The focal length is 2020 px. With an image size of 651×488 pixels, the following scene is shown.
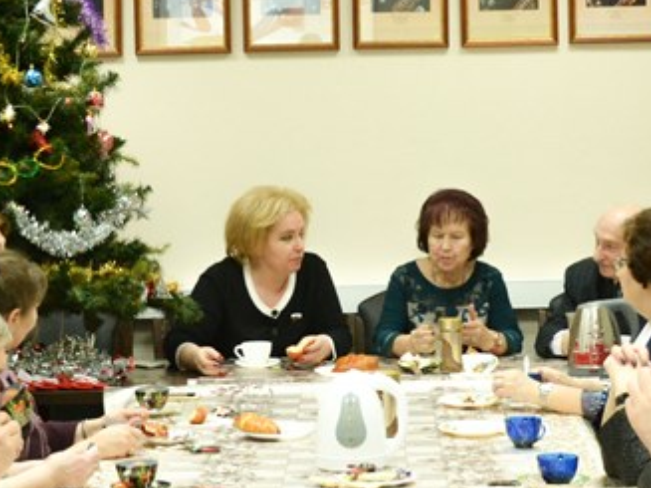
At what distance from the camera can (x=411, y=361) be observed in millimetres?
6397

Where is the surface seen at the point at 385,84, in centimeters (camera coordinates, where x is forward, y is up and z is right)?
(859, 67, 25)

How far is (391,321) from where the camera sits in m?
7.17

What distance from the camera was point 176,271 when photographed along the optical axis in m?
8.58

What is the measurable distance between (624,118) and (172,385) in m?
2.99

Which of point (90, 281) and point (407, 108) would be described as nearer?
point (90, 281)

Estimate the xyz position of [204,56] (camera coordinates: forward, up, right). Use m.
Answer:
(8.60, 0.79, -0.51)

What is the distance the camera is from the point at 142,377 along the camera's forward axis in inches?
268

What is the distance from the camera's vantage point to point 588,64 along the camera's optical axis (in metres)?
8.56

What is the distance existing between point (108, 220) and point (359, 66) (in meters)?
1.72

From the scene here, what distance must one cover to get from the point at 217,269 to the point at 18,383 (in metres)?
1.76

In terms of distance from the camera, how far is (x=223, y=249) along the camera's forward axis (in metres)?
8.61

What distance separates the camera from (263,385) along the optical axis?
20.2ft

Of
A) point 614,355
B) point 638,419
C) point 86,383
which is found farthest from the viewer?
point 86,383

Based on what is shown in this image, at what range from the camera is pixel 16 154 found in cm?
727

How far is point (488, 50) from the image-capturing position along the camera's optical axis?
8.59 metres

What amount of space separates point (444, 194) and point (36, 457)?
97.3 inches

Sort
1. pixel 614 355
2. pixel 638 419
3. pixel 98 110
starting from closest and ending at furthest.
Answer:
pixel 638 419, pixel 614 355, pixel 98 110

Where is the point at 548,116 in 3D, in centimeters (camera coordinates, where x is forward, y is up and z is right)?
(857, 54, 95)

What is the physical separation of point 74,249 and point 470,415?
2199 millimetres

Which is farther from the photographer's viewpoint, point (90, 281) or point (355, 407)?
point (90, 281)

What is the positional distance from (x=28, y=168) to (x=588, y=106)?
2573 millimetres
